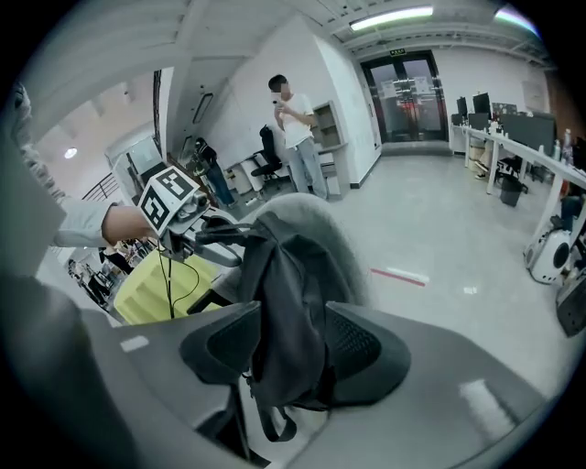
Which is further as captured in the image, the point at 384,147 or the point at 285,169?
the point at 384,147

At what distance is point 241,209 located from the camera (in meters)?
2.237

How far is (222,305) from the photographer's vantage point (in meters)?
0.388

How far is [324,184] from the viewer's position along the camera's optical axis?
175.5 cm

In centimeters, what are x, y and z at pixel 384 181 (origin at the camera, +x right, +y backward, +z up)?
(144.3, -189.7, 81.9)

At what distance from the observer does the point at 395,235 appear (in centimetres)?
107.9

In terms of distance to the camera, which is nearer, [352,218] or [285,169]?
[352,218]

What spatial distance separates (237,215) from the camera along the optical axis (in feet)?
6.717

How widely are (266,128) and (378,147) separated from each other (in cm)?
271.6

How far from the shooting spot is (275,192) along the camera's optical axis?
2239mm

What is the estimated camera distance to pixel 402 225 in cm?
112.5

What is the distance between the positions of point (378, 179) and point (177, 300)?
281.1 centimetres

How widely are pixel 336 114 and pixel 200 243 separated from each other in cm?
202.9

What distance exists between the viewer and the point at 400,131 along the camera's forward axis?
2.547 m

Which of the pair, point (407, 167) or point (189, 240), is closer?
point (189, 240)

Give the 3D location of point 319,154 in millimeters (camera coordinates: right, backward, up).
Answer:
(325, -1602, 1004)

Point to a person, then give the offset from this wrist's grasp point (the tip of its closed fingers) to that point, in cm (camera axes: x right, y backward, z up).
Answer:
(295, 120), offset (2.6, -116.1, 129.1)

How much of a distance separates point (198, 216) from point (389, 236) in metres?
1.361
